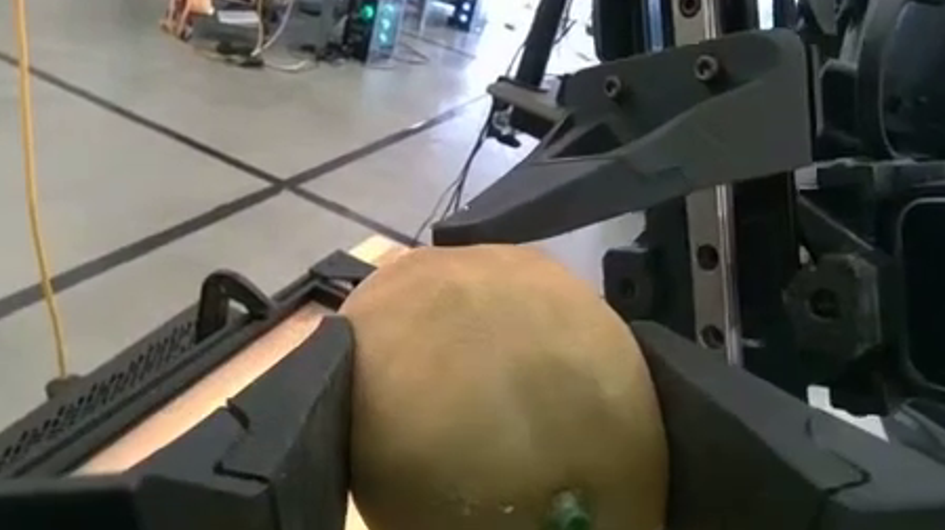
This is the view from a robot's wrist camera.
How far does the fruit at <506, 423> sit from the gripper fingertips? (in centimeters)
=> 2.7 cm.
